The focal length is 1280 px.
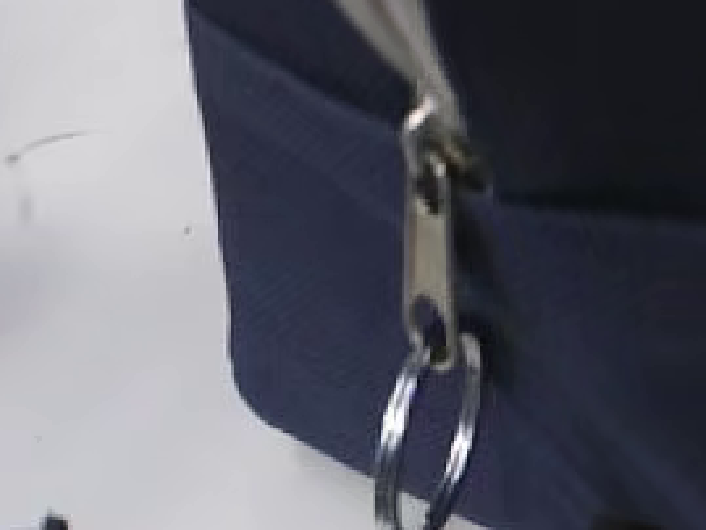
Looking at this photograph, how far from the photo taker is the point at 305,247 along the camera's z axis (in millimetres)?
176

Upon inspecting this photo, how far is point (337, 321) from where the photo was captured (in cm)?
18.2

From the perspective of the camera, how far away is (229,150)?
0.567 ft

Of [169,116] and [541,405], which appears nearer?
[541,405]

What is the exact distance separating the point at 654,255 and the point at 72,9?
0.27 m

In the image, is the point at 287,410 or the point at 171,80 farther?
the point at 171,80

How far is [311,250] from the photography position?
176 millimetres

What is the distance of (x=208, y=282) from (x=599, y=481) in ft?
0.43

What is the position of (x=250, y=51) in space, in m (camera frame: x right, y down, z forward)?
(-0.012, -0.026, 0.156)

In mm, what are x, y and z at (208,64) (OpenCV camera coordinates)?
(-18, -25, 164)

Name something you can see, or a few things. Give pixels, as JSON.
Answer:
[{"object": "ring", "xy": [426, 447]}]

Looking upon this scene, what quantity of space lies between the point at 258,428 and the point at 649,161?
0.455ft

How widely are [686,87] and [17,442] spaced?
0.18 metres

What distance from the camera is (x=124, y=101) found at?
0.33 metres

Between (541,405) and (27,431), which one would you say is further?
(27,431)

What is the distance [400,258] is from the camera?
16.1 centimetres

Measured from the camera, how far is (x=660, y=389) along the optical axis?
0.13 m

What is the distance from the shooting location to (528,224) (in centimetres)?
12.9
